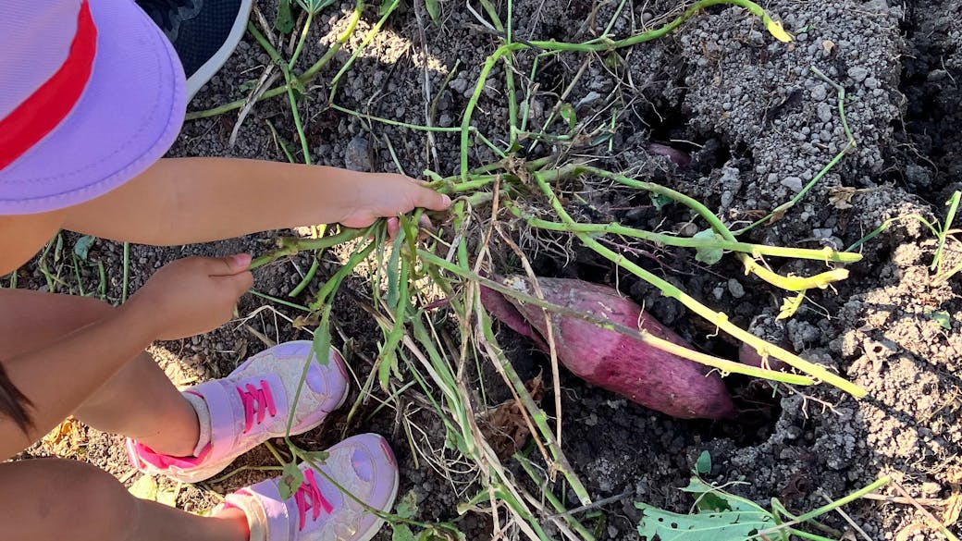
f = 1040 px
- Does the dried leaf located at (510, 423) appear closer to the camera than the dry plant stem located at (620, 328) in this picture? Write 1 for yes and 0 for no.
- 0
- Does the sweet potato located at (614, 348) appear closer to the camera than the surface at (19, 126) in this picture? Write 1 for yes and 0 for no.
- 0
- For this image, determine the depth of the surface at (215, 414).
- 89.0 centimeters
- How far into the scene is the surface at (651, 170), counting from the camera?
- 80.9 centimeters
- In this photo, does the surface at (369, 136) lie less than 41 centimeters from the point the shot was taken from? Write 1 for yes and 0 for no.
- 0
